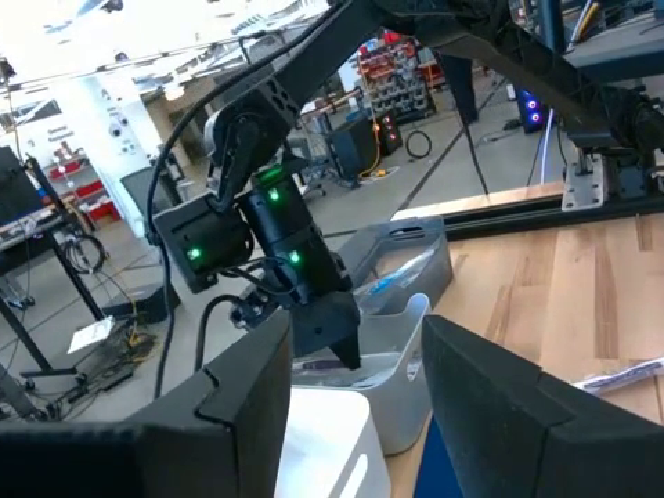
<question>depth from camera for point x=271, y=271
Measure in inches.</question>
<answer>Around 16.1 inches.</answer>
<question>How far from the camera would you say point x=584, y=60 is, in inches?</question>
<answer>Looks like 34.8 inches.</answer>
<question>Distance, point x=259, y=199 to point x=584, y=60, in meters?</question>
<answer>Around 0.810 meters.</answer>
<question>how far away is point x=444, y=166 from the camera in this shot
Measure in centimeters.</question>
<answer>399.6 centimeters.</answer>
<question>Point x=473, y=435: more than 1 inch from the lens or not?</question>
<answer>Yep.</answer>
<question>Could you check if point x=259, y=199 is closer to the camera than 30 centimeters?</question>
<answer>Nope.</answer>
